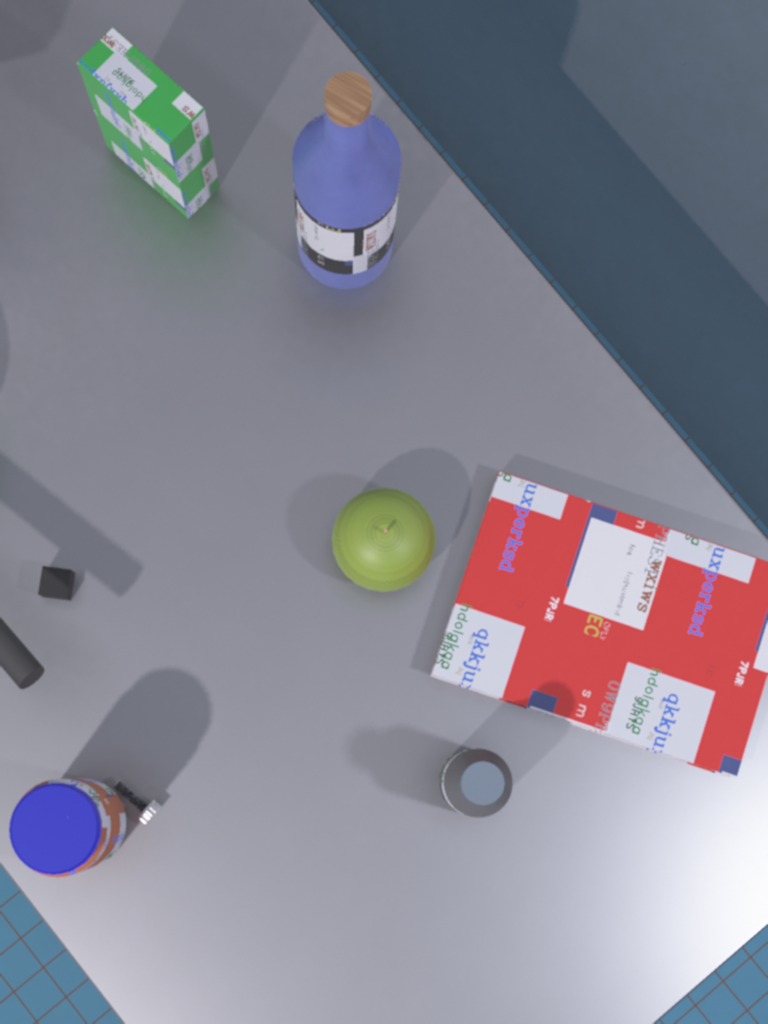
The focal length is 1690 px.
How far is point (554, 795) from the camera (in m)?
1.294
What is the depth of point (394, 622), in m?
1.310
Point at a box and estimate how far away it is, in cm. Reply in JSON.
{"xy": [150, 122], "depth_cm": 119.5}
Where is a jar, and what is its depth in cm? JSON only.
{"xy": [67, 826], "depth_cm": 115.0}
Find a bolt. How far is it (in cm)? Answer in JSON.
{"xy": [138, 803], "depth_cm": 127.2}
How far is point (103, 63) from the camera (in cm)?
120.1
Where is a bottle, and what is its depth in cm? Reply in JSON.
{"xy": [475, 782], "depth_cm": 117.9}
